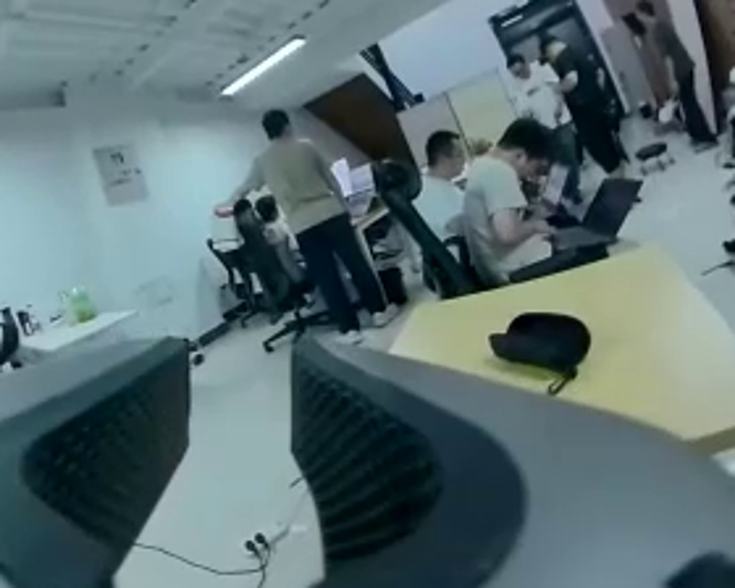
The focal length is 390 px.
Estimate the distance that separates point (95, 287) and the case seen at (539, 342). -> ~3.43 m
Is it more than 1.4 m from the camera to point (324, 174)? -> Yes
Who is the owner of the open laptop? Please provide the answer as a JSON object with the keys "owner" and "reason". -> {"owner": null, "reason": "The photo does not show who owns the laptop."}
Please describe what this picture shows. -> The picture shows a tilted view of a bright indoor workspace where several people sit or stand among tables, chairs and computers, with two dark ridged gripper fingers in the foreground.
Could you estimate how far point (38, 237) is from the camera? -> ~2.51 m
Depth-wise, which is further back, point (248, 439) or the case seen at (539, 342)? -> Point (248, 439)
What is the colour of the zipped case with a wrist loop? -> Black.
